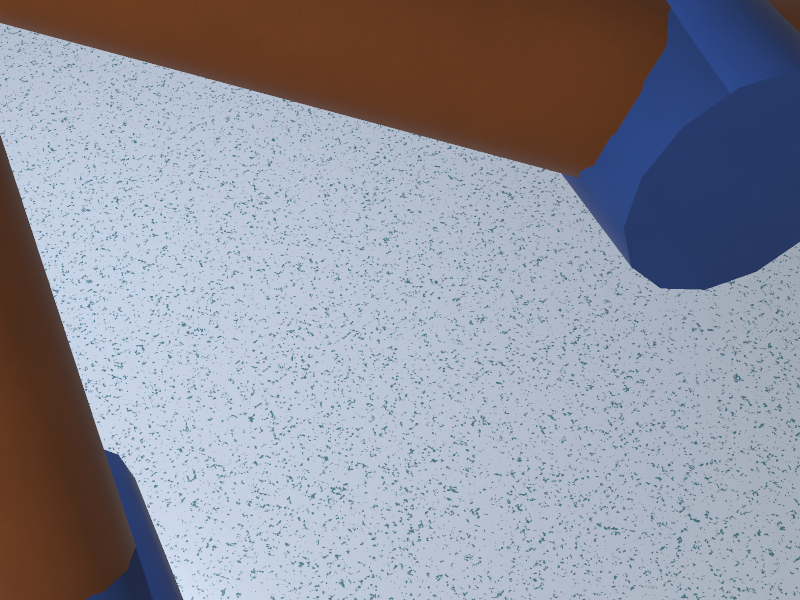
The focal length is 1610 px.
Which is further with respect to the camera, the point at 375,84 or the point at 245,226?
the point at 245,226

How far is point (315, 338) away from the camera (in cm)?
112.1

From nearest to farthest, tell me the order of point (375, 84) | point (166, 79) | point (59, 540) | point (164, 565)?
point (375, 84)
point (59, 540)
point (164, 565)
point (166, 79)

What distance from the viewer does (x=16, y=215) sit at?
57.8 cm

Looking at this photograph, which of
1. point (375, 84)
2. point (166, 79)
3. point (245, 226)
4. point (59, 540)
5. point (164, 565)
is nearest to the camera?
point (375, 84)

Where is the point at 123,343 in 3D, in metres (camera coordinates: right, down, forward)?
(-0.193, 0.030, 1.121)

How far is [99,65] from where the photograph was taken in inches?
52.47

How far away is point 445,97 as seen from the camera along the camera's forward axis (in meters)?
0.552

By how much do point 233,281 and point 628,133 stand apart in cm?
61.7

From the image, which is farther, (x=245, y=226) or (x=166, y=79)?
(x=166, y=79)

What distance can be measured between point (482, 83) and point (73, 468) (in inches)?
9.63

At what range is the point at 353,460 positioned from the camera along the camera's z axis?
3.438 ft

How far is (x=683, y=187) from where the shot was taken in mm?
584

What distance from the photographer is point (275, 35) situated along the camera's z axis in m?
0.513

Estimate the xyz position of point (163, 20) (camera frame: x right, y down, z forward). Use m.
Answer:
(-0.074, -0.087, 0.499)

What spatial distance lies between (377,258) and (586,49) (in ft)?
2.027

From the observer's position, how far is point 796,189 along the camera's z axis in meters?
0.614

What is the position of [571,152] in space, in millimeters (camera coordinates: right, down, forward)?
(63, -54, 589)

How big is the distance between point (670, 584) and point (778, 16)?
0.472 m

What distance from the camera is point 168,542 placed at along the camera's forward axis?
1.006 metres

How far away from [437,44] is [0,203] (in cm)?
16.2

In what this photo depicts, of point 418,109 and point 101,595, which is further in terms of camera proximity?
point 101,595

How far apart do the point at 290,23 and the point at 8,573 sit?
11.68 inches
